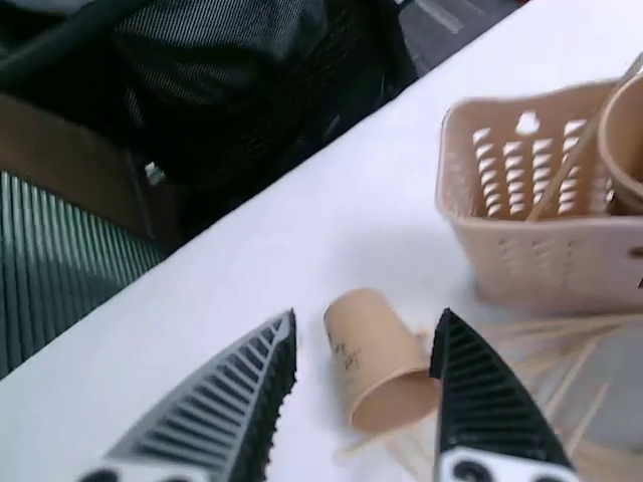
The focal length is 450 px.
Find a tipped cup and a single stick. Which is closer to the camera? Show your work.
Tipped cup: at (377, 363), depth: about 28.7 cm
Single stick: at (568, 166), depth: about 24.3 cm
Comparison: 24.3 < 28.7
Answer: single stick
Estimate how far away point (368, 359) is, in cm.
29.0
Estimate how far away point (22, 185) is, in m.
0.93
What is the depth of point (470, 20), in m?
1.42
